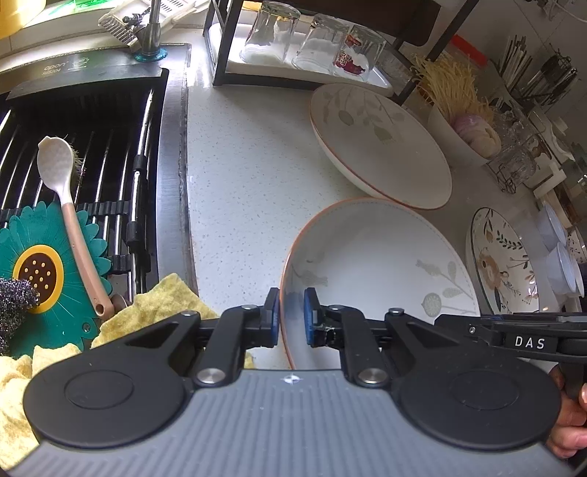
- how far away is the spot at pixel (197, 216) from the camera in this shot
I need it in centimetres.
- 19.3 cm
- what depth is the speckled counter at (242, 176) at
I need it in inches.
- 8.8 in
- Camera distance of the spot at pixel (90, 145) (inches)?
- 10.4 in
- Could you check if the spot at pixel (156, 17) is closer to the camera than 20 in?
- Yes
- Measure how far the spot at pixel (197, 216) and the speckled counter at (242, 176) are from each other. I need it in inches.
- 2.1 in
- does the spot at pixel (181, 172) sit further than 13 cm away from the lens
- Yes
